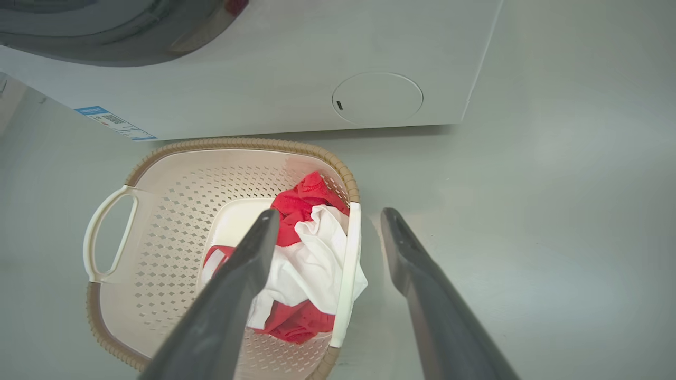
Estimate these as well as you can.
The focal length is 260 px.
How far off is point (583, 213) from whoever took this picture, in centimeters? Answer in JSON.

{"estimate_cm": 28.2}

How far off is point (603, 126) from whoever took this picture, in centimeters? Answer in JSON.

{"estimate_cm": 30.2}

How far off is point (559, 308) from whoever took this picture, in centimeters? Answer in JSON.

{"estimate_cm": 26.4}

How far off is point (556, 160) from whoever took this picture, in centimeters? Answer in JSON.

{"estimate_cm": 30.6}

